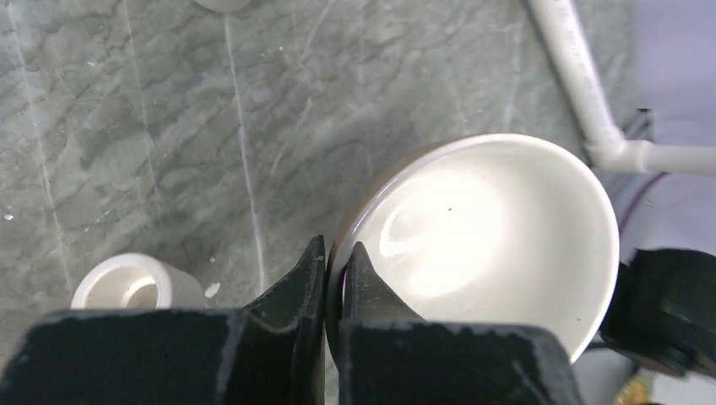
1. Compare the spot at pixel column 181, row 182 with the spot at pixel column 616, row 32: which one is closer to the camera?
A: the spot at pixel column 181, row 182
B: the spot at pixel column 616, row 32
A: the spot at pixel column 181, row 182
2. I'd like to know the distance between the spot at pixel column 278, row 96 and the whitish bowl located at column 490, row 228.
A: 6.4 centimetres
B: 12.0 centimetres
B: 12.0 centimetres
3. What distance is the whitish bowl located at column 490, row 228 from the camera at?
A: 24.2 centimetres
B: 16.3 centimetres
B: 16.3 centimetres
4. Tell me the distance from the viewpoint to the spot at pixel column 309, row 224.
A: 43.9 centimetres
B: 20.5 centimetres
B: 20.5 centimetres
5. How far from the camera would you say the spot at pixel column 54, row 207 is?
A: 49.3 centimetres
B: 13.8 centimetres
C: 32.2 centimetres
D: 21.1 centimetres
B: 13.8 centimetres
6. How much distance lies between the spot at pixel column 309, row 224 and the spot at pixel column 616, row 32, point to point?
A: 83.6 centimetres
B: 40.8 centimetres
B: 40.8 centimetres
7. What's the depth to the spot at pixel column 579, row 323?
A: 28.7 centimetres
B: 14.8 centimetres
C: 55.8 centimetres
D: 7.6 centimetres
B: 14.8 centimetres
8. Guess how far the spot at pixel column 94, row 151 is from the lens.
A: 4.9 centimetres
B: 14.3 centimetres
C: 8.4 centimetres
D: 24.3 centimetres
B: 14.3 centimetres
